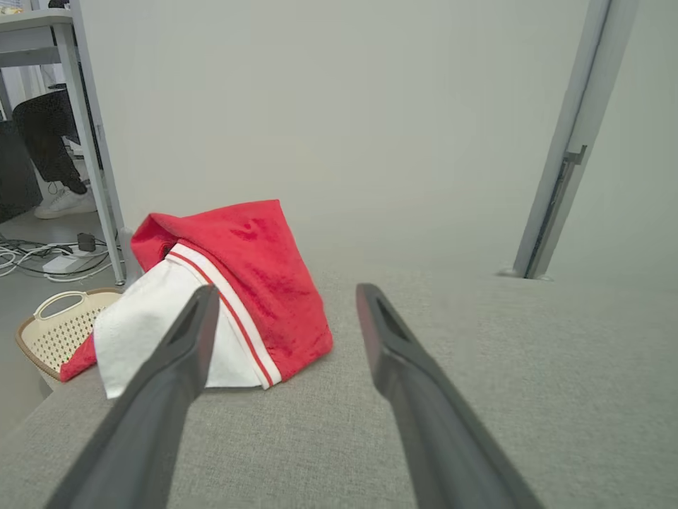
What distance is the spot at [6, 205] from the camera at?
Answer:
1.526 metres, roughly.
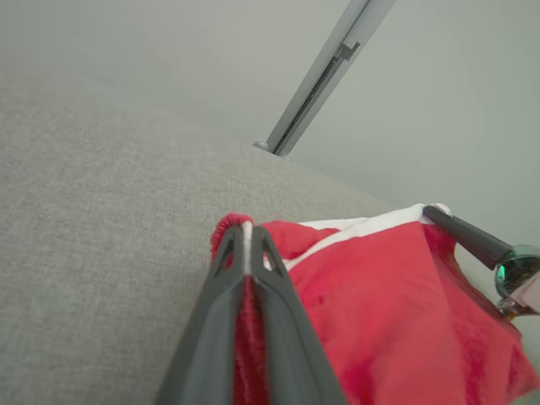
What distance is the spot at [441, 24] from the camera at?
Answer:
0.519 metres, roughly.
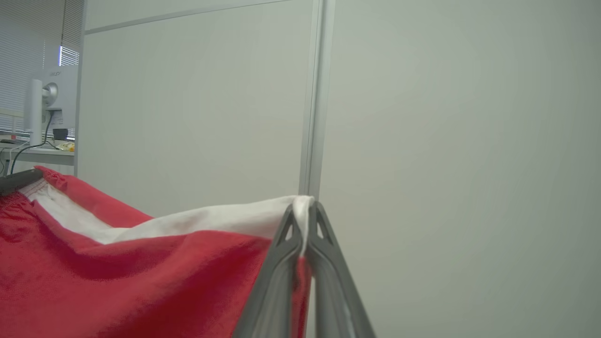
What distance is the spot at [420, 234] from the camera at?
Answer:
0.556 metres, roughly.
